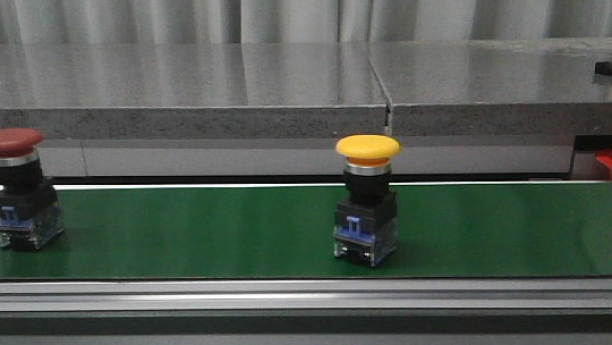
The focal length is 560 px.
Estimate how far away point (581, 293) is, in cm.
34.2
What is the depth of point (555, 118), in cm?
63.4
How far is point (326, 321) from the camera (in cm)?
41.2
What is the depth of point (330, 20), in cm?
120.1
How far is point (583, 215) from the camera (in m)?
0.41
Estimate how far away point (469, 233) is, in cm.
38.6
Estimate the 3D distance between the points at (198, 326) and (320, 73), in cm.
93.0
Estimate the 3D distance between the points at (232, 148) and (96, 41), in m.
0.77
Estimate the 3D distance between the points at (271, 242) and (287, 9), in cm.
99.1
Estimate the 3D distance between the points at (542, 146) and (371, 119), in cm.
21.4
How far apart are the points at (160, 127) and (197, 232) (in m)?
0.30
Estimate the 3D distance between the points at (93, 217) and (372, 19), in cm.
94.4
